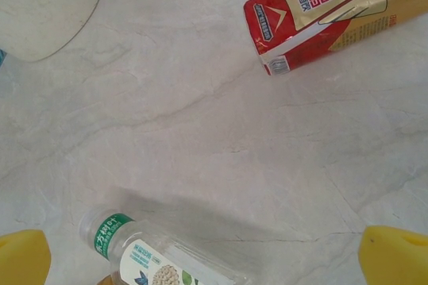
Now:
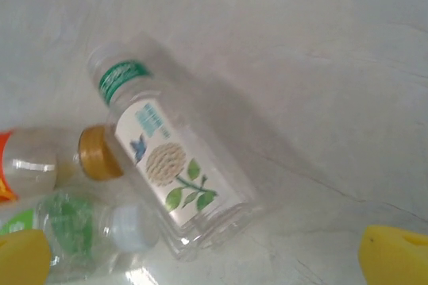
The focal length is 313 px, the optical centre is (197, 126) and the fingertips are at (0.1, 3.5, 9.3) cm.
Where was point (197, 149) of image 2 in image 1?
[187, 260]
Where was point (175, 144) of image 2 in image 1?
[166, 265]
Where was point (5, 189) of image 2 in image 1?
out of view
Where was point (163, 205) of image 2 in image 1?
out of view
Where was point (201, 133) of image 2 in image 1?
[184, 247]
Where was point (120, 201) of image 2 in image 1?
out of view
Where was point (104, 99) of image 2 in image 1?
[102, 255]
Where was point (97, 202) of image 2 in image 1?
out of view
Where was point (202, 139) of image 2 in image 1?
[187, 250]
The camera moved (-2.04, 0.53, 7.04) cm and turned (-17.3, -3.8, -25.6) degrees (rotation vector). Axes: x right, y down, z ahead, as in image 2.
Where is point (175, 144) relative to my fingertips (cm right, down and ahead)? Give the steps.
Match in image 1: (166, 265)
Lens distortion: small, but the shift is too small to rely on once the turn is undone
Depth by eye ~ 16.9 cm
Right of the camera = (x - centre x) * depth / focal length = (175 - 197) * 16.9 / 313 = -1.2 cm
Down from the camera = (y - centre y) * depth / focal length = (144 - 126) * 16.9 / 313 = 1.0 cm
From the fingertips = (right, down, depth) - fingertips = (-1.2, 1.0, 16.9) - (0.1, 3.5, 9.3) = (-1.3, -2.5, 7.6) cm
Between the fingers? no
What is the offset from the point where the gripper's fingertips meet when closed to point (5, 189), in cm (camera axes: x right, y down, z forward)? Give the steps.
Match in image 1: out of view, so can't triangulate
Depth by eye ~ 21.4 cm
Right of the camera ~ -13.3 cm
Down from the camera ~ 4.3 cm
From the fingertips = (right, down, depth) - fingertips = (-13.3, 4.3, 21.4) - (0.1, 3.5, 9.3) = (-13.4, 0.8, 12.1) cm
Between the fingers? no
